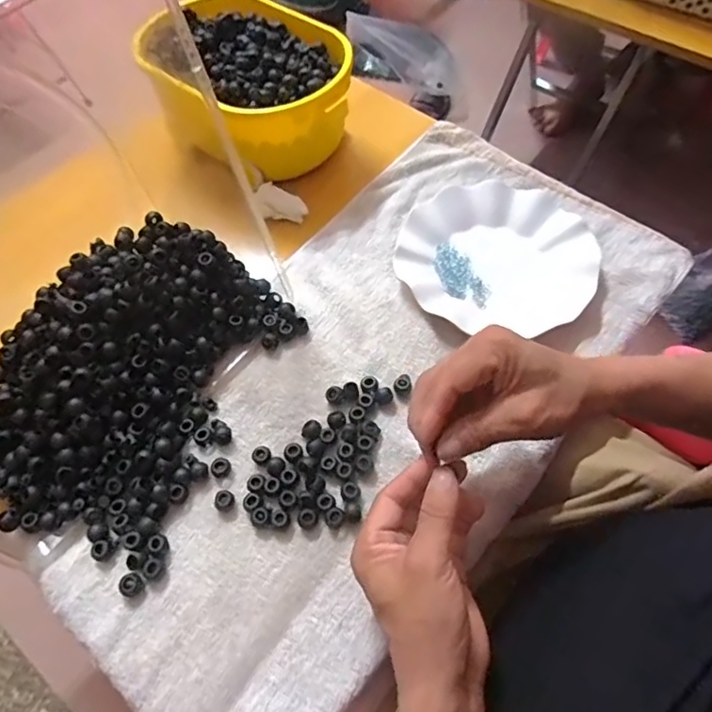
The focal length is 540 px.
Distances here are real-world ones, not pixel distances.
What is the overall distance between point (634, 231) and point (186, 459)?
48.3cm

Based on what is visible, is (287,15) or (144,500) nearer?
(144,500)

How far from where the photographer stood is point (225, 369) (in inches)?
18.87

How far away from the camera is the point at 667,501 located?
44.3cm

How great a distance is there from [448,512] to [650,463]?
248mm

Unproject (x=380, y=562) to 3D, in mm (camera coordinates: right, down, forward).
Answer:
(15, 128, 337)

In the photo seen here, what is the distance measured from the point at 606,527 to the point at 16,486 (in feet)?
1.52

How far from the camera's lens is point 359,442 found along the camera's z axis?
437mm

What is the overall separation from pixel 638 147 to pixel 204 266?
1469 mm

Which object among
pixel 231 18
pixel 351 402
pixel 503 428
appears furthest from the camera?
pixel 231 18

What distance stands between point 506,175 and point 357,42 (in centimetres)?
101.8

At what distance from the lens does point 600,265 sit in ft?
1.73

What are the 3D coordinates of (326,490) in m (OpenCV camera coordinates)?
(-0.023, 0.105, 0.425)

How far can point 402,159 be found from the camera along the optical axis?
0.61 m

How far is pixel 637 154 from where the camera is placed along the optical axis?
60.00 inches

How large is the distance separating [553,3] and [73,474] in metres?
0.89

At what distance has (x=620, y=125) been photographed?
1.49m

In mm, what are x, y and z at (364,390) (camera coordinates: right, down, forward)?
(7, 29, 462)

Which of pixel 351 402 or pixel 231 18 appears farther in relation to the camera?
pixel 231 18

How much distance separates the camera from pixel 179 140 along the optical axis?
0.63m

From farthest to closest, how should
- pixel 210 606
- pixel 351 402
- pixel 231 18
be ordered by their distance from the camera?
pixel 231 18 > pixel 351 402 > pixel 210 606

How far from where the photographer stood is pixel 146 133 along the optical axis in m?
0.64
